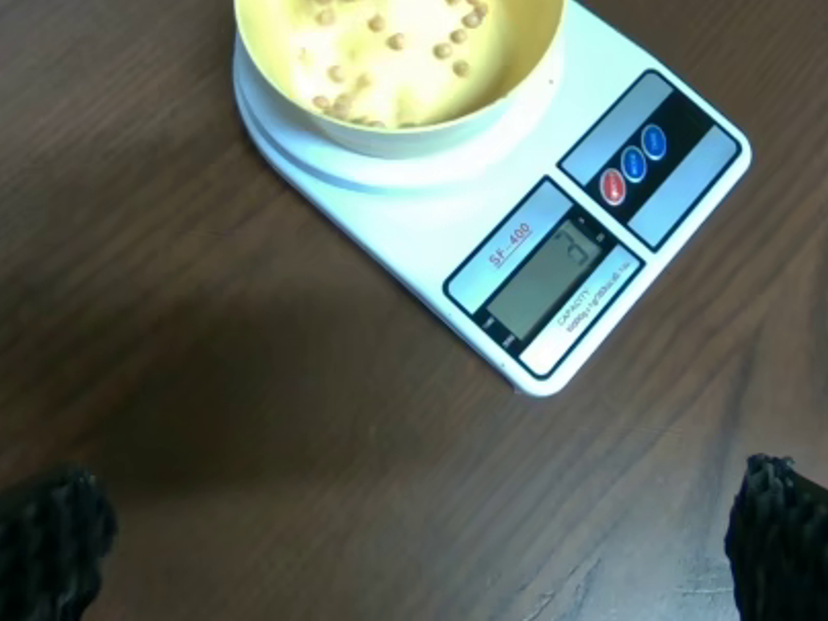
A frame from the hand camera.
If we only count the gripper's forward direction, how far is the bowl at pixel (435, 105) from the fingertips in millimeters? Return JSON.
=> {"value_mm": 196}
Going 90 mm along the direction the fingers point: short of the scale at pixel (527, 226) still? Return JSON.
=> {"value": true}
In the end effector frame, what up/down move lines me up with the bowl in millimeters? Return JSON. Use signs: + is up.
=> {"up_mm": 15}
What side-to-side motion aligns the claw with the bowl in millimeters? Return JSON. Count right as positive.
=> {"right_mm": 5}
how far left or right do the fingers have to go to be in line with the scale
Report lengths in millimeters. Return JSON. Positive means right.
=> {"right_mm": 42}
